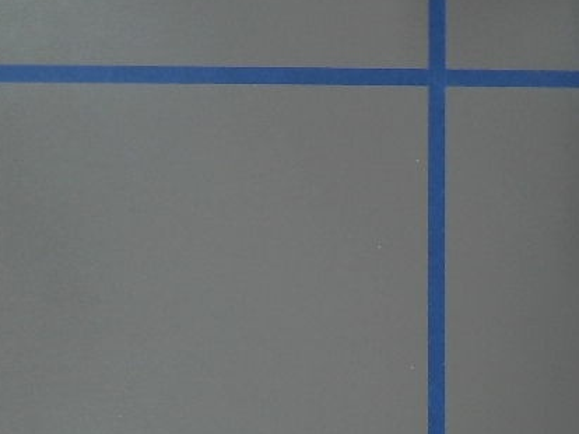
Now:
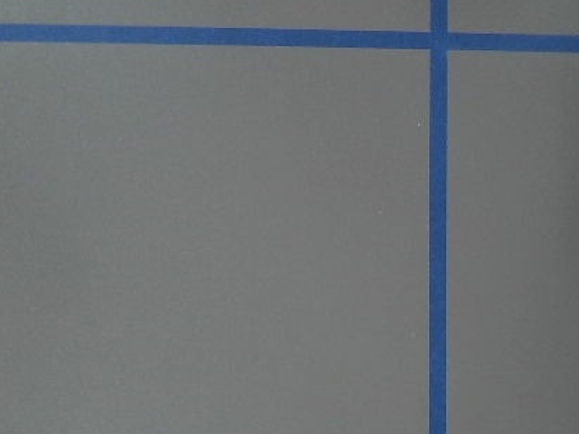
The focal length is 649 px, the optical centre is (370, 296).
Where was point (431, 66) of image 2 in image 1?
[429, 102]
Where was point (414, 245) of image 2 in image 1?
[414, 279]
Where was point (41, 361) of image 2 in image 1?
[46, 396]
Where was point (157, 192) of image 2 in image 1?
[160, 229]
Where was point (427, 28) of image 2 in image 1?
[425, 65]
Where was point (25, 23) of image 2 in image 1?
[31, 64]
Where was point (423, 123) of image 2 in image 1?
[421, 159]
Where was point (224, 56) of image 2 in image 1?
[225, 95]
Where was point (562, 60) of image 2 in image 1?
[559, 95]
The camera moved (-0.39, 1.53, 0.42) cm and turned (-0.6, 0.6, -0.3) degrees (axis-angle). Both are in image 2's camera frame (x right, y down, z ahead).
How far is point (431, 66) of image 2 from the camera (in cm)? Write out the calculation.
Match in image 1: (429, 102)
Lens distortion: small
Corrected for the turn = (429, 102) rotated by (0.6, -0.6, 0.3) degrees = (423, 95)
Shift in y = 95 − 66 = 29 px
Pixels from centre = 95 − 296 = -201 px
Depth = (focal length × move down − pixels from centre × move ahead) ÷ shift = (649 × 1.53 − (-201) × 0.42) ÷ 29 = (992.97 − (-84.42)) ÷ 29 = 1077.39 ÷ 29 = 37.2 cm
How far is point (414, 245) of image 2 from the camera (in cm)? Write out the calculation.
Match in image 1: (414, 279)
Lens distortion: small
Corrected for the turn = (414, 279) rotated by (0.6, -0.6, 0.3) degrees = (407, 272)
Shift in y = 272 − 245 = 27 px
Pixels from centre = 272 − 296 = -24 px
Depth = (focal length × move down − pixels from centre × move ahead) ÷ shift = (649 × 1.53 − (-24) × 0.42) ÷ 27 = (992.97 − (-10.08)) ÷ 27 = 1003.05 ÷ 27 = 37.1 cm
